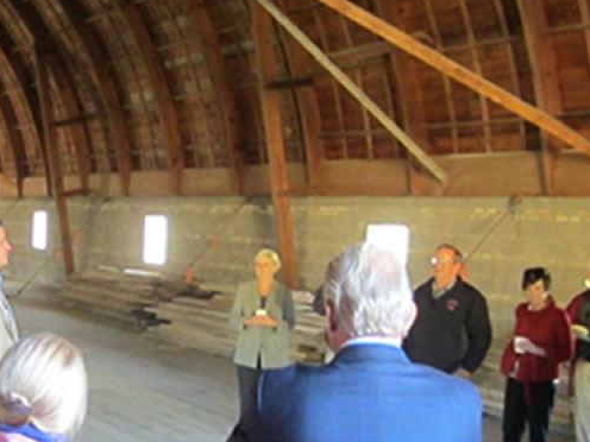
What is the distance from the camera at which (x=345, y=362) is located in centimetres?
233

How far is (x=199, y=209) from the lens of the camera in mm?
18202

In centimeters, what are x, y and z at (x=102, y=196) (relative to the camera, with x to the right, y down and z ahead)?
(-412, -52, 2146)

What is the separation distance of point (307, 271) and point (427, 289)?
28.1ft

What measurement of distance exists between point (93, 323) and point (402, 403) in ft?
48.1

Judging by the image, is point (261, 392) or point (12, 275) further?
point (12, 275)

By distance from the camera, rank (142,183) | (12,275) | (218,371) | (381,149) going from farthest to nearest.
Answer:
(12,275) → (142,183) → (381,149) → (218,371)

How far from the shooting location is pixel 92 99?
20.0 metres

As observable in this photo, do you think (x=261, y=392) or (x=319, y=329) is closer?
(x=261, y=392)

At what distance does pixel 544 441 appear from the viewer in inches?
266

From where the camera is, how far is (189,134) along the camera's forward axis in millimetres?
18302

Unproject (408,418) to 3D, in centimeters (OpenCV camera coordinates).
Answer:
(25, 45, 231)

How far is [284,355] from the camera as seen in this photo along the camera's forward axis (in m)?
7.02

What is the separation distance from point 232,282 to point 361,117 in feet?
13.9

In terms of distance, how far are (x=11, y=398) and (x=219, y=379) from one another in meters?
9.14

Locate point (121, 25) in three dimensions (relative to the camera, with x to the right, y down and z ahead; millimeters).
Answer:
(-3054, -3453, 17701)

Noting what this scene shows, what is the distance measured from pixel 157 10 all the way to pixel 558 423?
10.3 m

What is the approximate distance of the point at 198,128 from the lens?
58.6 feet

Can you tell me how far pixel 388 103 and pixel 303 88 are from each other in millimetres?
1488

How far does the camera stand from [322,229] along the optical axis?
15189 mm

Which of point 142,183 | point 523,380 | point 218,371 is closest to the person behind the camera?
point 523,380

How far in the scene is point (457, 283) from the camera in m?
6.74
